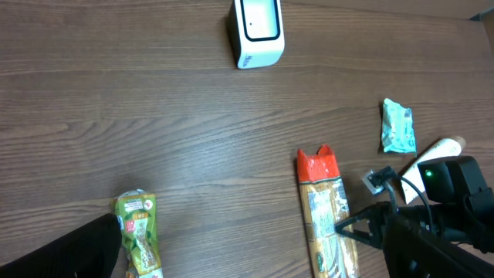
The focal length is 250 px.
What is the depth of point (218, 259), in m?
0.42
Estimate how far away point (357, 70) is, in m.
0.59
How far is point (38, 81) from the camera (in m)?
0.39
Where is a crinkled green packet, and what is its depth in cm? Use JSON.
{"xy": [398, 134], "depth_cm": 56.2}
